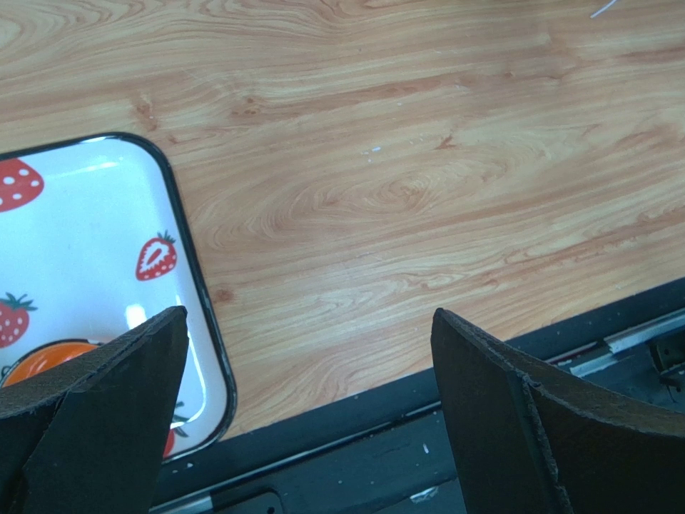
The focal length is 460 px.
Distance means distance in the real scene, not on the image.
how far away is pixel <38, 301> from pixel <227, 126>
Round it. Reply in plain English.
The direct distance between pixel <227, 126> and pixel <38, 301> works out to 21 cm.
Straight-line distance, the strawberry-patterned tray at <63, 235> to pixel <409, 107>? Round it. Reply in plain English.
The distance from the strawberry-patterned tray at <63, 235> to pixel <409, 107> is 33 cm.
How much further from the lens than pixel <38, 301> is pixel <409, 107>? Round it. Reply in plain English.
Pixel <409, 107> is more remote from the camera than pixel <38, 301> by 12 cm.
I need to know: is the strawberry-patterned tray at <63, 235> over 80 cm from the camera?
nope
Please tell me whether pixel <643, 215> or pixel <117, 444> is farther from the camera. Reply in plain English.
Depth comparison of pixel <643, 215> and pixel <117, 444>: the farther is pixel <643, 215>.
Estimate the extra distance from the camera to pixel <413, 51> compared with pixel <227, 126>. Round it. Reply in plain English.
How much farther pixel <413, 51> is than pixel <227, 126> from the camera: 6 cm.
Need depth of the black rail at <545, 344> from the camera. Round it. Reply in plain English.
The image puts the black rail at <545, 344> at a depth of 48 cm.
